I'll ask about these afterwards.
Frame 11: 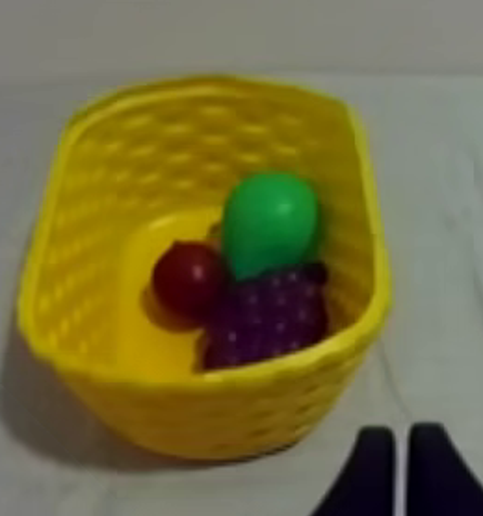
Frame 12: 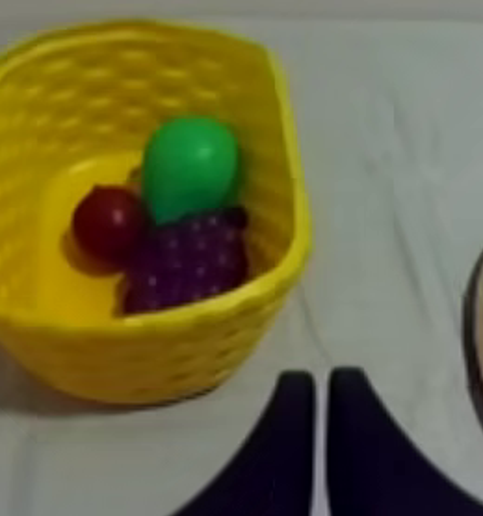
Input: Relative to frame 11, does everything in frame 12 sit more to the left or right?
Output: Left.
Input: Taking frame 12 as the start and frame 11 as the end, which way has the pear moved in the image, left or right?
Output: Right.
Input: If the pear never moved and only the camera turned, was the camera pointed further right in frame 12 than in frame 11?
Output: Yes.
